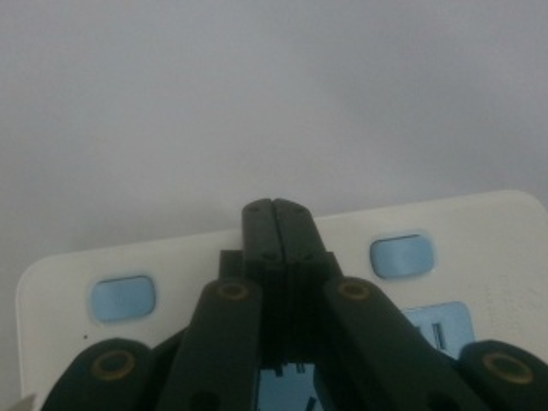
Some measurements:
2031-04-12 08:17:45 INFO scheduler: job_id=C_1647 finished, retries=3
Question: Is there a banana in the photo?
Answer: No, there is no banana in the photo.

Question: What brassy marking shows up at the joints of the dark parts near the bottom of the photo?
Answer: round rings

Question: depth of pixel (411,257)
Answer in cm. No need to be exact.
Answer: 12

Question: How far is the white power strip at (478,257) from where the picture was taken, in cm? No need to be exact.
Answer: 12

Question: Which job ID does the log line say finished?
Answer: The log line says job C_1647 finished.

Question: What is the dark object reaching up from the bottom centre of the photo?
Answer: a robot gripper

